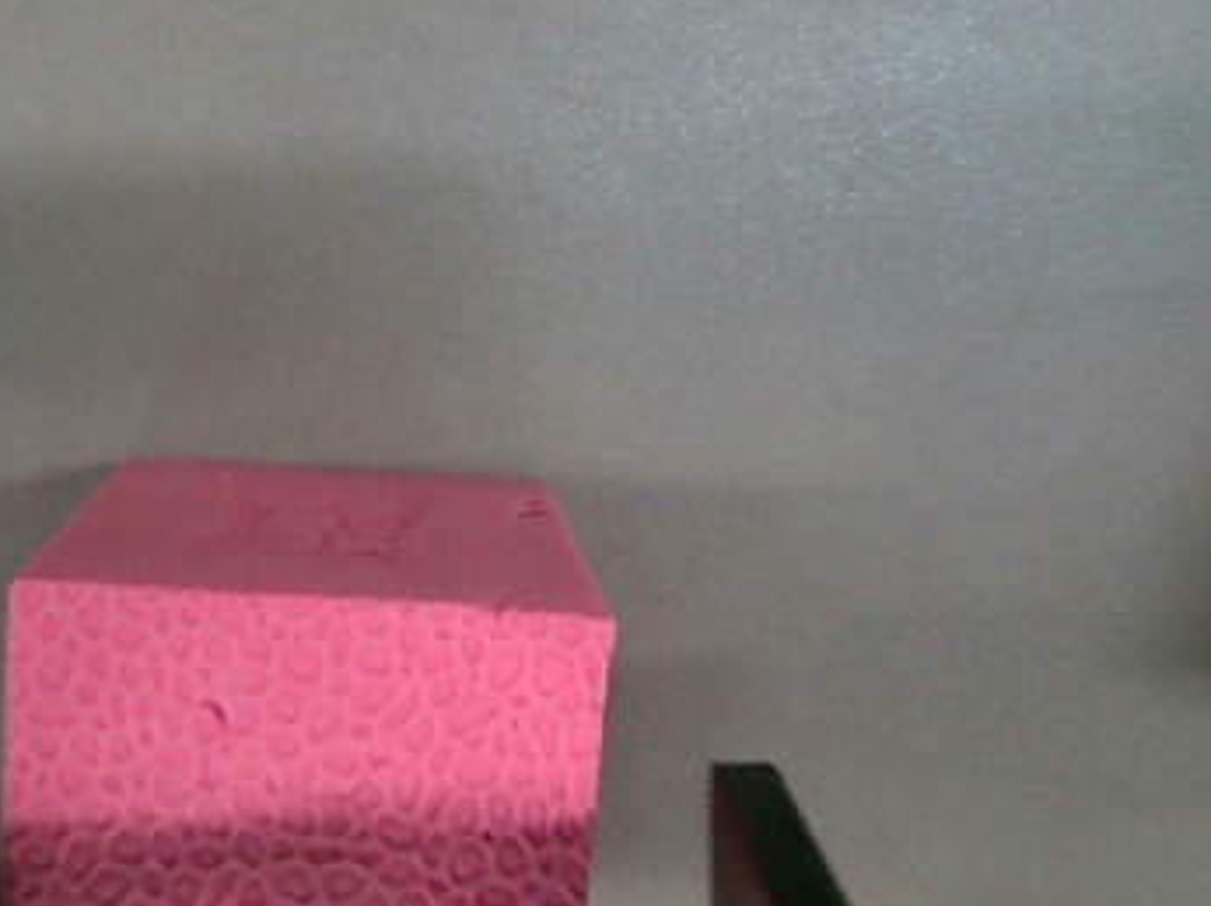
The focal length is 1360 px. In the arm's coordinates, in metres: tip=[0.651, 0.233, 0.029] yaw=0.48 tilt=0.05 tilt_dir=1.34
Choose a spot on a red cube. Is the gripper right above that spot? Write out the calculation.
Red cube: at (309, 659)
Spot straight below the gripper: (353, 802)
Error right in the image ≈ -0.003 m
Error up in the image ≈ 0.029 m
Image right, in the arm's axes = (cos(yaw), sin(yaw)) = (cos(0.48), sin(0.48)) = (0.887, 0.462)
Image up, in the arm's axes = (-sin(yaw), cos(yaw)) = (-0.462, 0.887)
Move = error right × image right + error up × image up = -0.003 × (0.887, 0.462) + 0.029 × (-0.462, 0.887) = (-0.016, 0.024) m
Target = tip + move = (0.651, 0.233) + (-0.016, 0.024) = (0.635, 0.257) m
Length of the move = √((-0.016)² + 0.024²) = 0.029 m
Lined up (within 0.02 m)? 0.029 ≥ 0.02, so no
